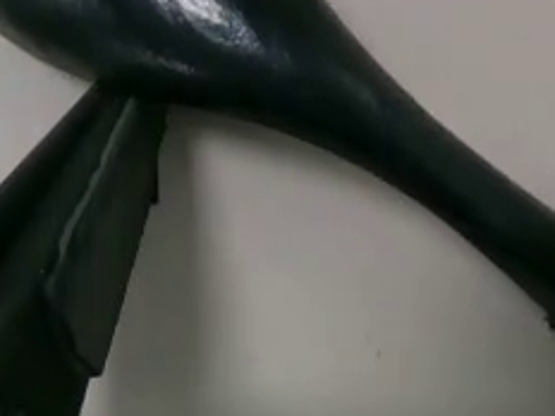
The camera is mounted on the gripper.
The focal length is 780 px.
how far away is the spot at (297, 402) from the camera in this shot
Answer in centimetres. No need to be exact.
13 cm, roughly.
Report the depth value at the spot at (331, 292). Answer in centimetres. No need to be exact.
Close to 13 cm.
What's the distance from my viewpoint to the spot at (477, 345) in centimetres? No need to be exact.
Depth: 13 cm.
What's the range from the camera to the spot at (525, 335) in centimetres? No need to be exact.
That's 13 cm.
